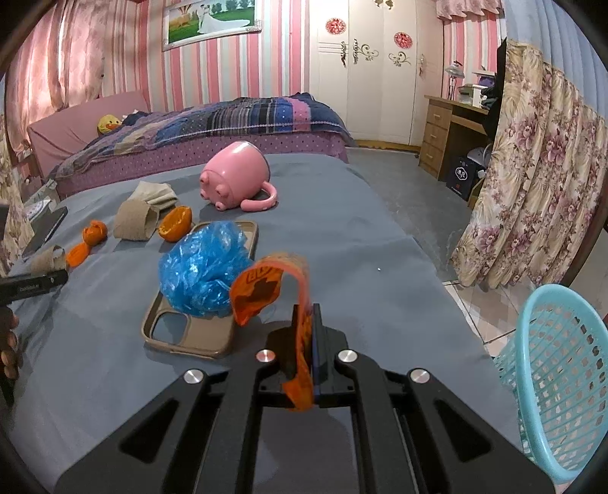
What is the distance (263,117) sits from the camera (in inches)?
39.70

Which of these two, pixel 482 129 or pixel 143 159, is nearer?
pixel 143 159

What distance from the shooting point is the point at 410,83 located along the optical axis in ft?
6.330

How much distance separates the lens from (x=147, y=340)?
0.132 m

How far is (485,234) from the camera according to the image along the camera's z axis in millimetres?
623

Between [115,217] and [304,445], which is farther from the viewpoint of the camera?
[115,217]

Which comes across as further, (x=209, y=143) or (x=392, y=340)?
(x=209, y=143)

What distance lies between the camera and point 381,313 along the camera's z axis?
16.5 cm

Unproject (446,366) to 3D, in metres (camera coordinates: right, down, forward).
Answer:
(0.099, 0.082, 0.126)

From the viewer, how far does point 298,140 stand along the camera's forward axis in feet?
3.450

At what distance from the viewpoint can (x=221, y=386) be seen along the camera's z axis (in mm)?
67

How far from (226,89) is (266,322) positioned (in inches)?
125.73

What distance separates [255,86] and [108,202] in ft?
9.519

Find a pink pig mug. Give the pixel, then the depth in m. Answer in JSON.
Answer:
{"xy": [236, 179], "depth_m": 0.259}

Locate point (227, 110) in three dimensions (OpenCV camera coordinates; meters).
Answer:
(-0.411, -0.742, 1.047)

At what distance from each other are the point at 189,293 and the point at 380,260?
16.1cm

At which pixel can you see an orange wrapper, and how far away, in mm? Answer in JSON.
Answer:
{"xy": [266, 289], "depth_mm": 135}

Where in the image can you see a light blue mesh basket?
(555,380)

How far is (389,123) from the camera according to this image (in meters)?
2.252

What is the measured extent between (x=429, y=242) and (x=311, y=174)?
3.116 feet

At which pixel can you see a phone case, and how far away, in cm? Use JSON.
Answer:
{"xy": [201, 334], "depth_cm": 14.7}

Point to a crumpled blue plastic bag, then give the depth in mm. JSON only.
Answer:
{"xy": [203, 270], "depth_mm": 130}
